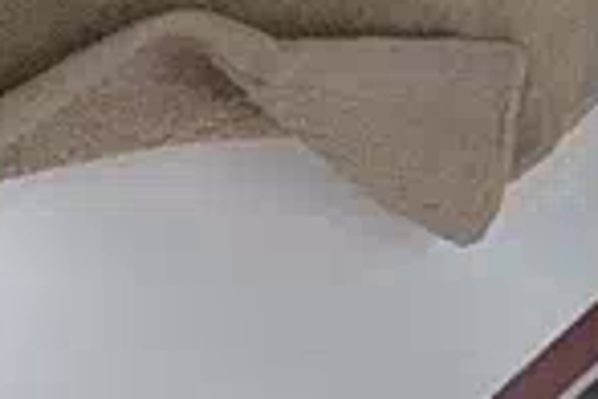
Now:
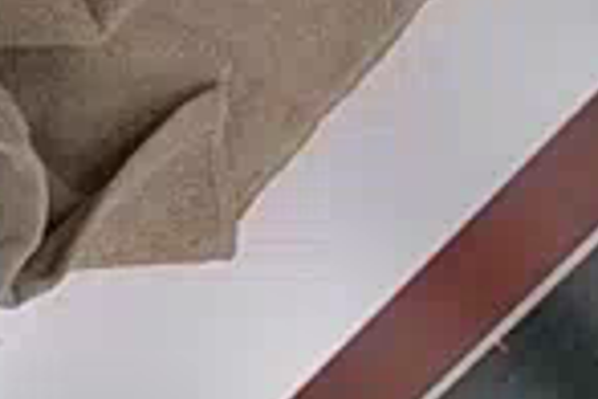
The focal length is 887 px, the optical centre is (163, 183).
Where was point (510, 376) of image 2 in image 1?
out of view
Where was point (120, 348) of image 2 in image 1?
out of view
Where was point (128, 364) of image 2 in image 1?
out of view
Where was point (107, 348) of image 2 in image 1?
out of view
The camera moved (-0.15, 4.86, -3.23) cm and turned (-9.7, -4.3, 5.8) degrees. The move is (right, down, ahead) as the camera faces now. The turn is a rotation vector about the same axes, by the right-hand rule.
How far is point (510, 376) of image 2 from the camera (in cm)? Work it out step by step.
Same point in image 1: out of view, so can't triangulate
Depth ≈ 331.1 cm
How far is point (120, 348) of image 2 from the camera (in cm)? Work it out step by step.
Same point in image 1: out of view, so can't triangulate
Depth ≈ 48.9 cm
